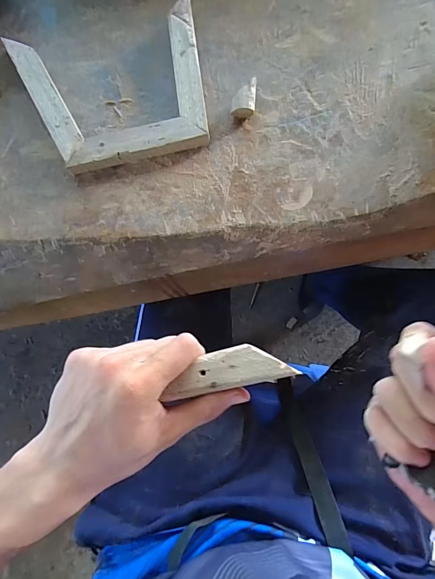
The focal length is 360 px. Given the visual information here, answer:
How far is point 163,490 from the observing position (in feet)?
1.337

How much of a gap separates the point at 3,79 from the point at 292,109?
1.026 ft

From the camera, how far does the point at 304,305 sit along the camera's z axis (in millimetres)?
1000

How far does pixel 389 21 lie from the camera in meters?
0.365

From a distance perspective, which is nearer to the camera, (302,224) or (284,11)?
(302,224)

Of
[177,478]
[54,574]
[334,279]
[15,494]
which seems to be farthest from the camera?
[54,574]

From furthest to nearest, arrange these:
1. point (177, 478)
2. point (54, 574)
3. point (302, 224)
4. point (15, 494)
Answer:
point (54, 574)
point (177, 478)
point (302, 224)
point (15, 494)

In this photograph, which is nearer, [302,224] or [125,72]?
[302,224]

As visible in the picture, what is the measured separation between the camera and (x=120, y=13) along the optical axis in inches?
15.25

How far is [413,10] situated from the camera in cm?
36.5

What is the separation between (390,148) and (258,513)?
1.304 ft

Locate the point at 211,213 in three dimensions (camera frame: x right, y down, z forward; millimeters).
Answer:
(-6, -74, 345)

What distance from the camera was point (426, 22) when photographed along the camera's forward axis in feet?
1.190

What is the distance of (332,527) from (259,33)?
1.746 feet

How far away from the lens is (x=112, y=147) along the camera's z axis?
342mm

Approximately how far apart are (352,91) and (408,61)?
6.4 centimetres

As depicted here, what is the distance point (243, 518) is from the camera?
383 millimetres

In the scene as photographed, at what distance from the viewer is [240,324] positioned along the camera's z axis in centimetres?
102.2

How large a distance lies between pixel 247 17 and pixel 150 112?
0.147 meters

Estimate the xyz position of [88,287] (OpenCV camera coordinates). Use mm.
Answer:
(-140, -2, 386)

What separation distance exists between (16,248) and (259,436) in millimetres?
372

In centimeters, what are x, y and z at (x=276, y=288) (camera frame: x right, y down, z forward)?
(17.1, -0.2, 102.4)

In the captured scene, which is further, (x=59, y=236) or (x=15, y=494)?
(x=59, y=236)
